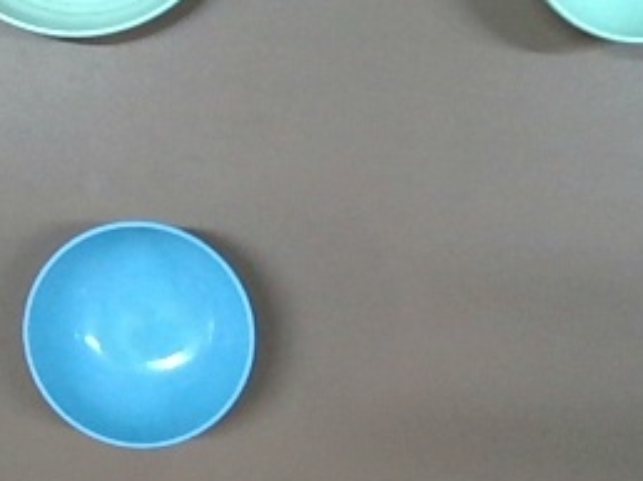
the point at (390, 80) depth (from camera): 0.60 m
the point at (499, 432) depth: 0.62 m
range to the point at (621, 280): 0.61 m
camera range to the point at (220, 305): 0.58 m
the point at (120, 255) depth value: 0.58 m
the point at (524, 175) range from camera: 0.61 m
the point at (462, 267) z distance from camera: 0.61 m
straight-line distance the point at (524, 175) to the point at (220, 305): 0.20 m
